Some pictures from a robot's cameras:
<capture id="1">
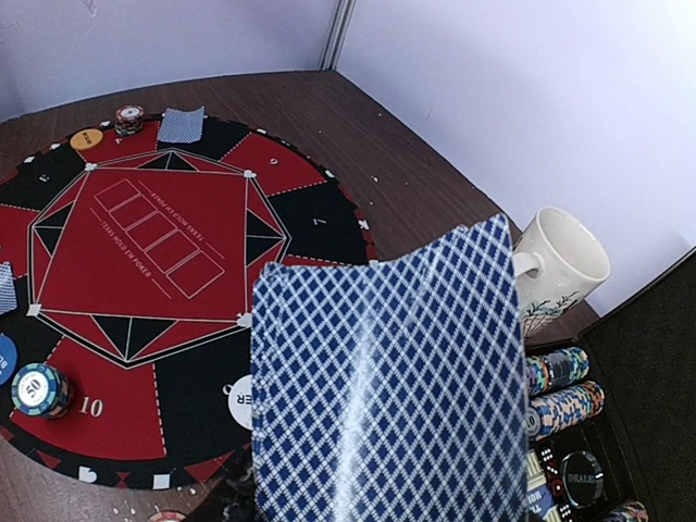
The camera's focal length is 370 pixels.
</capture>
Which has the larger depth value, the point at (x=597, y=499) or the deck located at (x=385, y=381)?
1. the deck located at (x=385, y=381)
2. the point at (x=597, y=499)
2
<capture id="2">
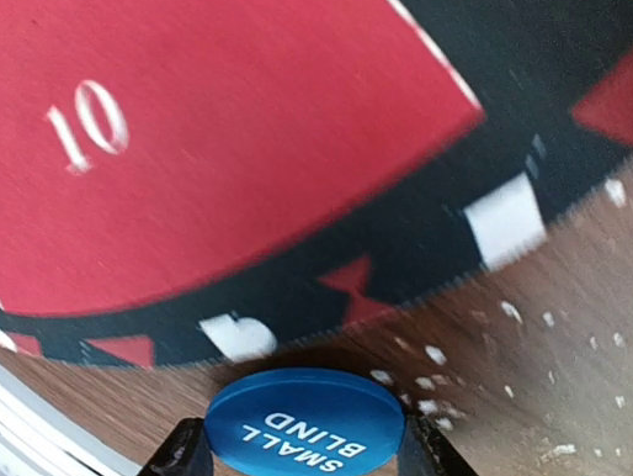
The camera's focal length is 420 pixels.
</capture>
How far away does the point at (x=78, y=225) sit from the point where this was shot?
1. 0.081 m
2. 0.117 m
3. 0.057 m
1
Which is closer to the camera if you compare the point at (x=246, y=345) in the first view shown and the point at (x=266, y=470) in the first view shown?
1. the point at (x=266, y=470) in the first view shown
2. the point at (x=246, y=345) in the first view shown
1
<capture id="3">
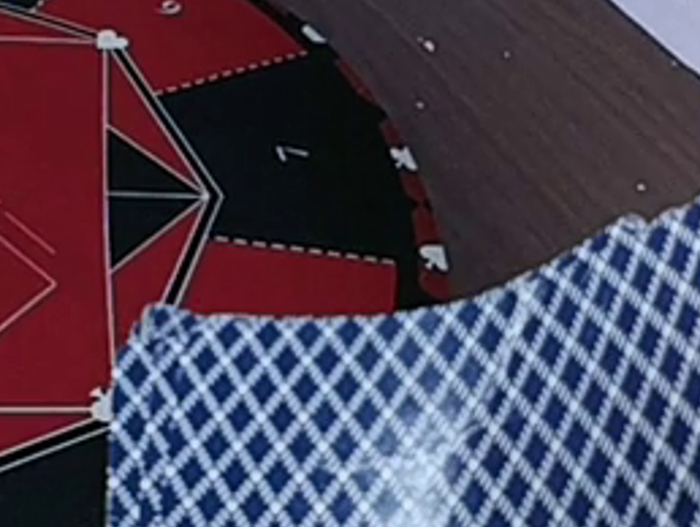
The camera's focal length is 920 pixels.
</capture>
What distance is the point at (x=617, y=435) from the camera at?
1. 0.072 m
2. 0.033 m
1
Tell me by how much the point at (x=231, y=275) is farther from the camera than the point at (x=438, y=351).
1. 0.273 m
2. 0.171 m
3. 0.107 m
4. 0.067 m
1
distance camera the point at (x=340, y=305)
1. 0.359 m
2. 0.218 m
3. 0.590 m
1
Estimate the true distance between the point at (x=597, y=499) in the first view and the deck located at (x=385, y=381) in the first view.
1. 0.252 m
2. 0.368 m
2
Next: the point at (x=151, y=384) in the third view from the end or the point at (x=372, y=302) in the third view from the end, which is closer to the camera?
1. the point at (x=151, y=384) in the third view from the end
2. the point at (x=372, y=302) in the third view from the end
2
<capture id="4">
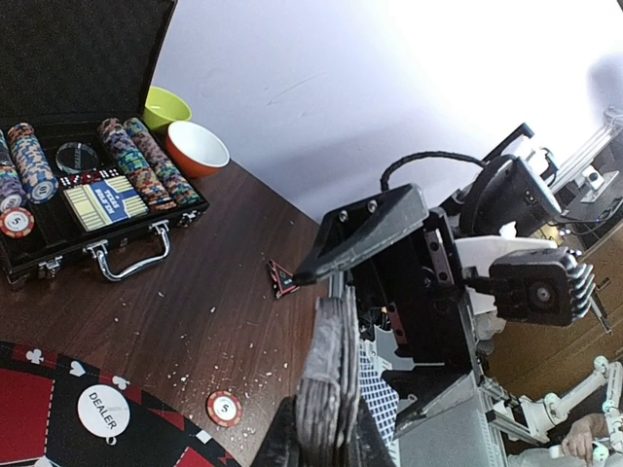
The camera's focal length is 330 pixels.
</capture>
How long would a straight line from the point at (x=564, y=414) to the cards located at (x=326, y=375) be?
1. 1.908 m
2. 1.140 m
2
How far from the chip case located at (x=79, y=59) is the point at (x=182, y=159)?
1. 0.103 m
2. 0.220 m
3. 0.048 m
2
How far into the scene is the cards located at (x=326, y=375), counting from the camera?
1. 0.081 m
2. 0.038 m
1
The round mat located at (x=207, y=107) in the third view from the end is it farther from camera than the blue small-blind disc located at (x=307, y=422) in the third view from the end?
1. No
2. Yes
1
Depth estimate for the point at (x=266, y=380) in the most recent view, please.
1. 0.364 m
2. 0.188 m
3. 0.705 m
1
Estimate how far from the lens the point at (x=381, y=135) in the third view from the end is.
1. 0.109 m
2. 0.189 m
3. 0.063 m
3
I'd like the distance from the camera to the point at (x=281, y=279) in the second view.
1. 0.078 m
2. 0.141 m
1
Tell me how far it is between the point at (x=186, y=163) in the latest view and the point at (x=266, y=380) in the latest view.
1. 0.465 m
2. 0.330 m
2
